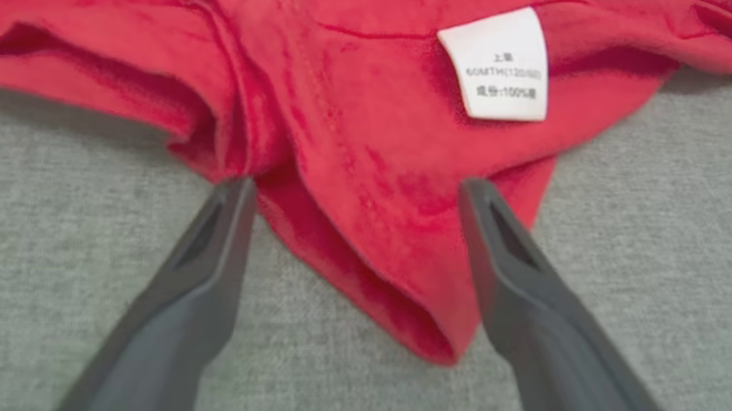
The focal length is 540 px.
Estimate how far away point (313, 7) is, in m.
0.138
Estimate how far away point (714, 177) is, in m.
0.154
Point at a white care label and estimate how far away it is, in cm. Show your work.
Pixel: (496, 49)
Opposite edges: (486, 17), (514, 120)
Apparent size = √((514 - 486)² + (120 - 17)²) = 107 px
True size ≈ 2.8 cm
Depth = focal length × true size / apparent size = 540 × 2.8 / 107 = 14.1 cm
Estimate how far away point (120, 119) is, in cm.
12.5
